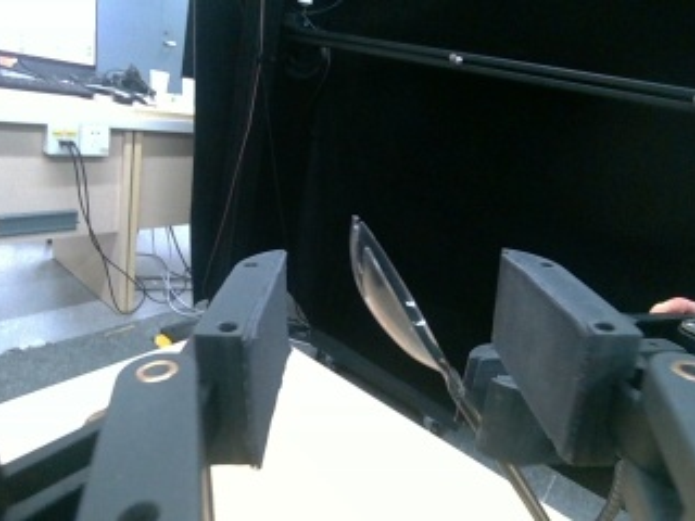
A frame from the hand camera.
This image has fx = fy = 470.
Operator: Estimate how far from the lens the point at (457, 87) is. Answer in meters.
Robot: about 1.12 m
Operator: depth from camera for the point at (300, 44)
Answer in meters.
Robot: about 1.33 m
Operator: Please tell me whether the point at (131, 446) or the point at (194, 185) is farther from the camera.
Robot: the point at (194, 185)
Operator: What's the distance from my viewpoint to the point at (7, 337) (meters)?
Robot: about 1.38 m
